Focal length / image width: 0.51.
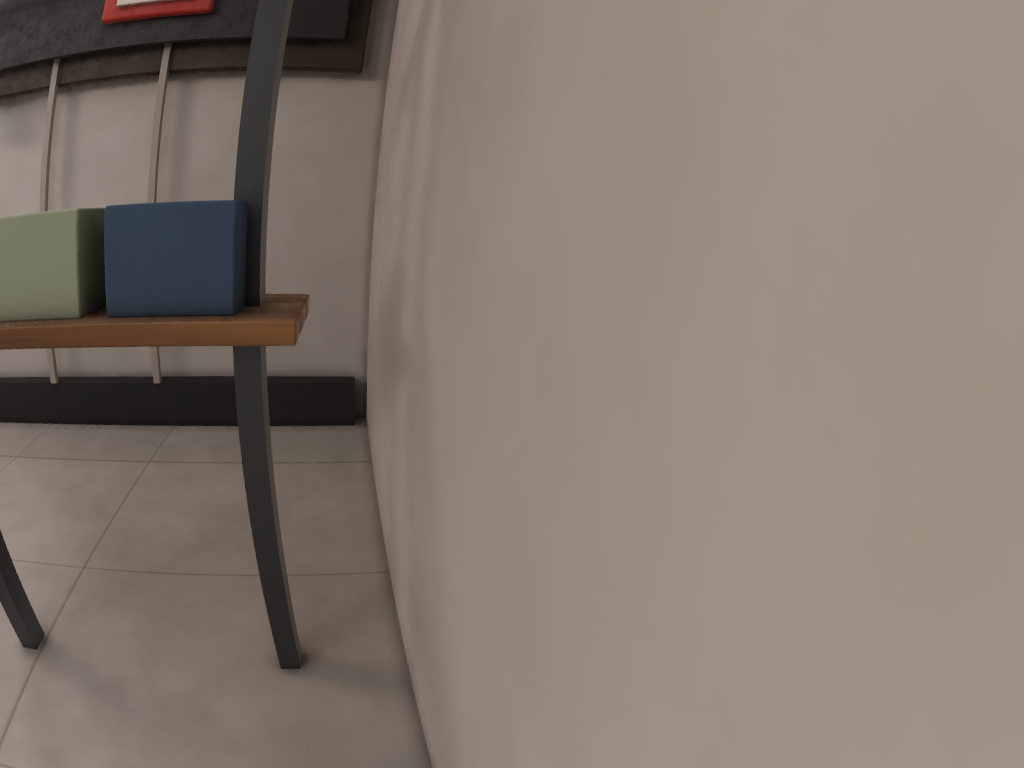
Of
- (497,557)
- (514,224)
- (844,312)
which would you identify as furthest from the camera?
(497,557)

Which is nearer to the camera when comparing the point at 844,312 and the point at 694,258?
the point at 844,312

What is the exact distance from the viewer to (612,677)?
17.4cm

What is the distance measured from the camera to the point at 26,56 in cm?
103.7

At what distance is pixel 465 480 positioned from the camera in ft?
1.302

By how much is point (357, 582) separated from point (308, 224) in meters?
1.302

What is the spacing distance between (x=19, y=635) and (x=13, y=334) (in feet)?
2.316

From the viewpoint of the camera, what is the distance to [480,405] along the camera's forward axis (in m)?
0.353

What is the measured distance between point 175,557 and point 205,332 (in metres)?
0.863

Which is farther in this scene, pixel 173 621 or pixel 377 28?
pixel 377 28

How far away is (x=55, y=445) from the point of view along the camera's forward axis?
55.36 inches

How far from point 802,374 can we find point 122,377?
2.261 metres

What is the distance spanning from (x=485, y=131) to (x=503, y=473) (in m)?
0.240

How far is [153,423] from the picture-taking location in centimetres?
171.1

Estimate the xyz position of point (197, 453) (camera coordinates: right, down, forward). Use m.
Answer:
(-1.097, 0.242, 1.572)

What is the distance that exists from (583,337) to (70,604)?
128.4 cm

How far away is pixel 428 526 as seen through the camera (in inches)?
22.67

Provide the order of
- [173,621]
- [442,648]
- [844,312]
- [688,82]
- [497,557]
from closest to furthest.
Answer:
[844,312] < [688,82] < [497,557] < [442,648] < [173,621]

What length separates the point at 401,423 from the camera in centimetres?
82.0

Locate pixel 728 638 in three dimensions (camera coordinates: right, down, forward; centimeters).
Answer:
(5.7, 6.7, 11.8)

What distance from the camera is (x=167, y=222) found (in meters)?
0.499

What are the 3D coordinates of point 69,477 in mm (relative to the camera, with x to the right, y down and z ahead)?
(-1451, 307, 1248)

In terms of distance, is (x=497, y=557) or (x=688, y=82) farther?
(x=497, y=557)
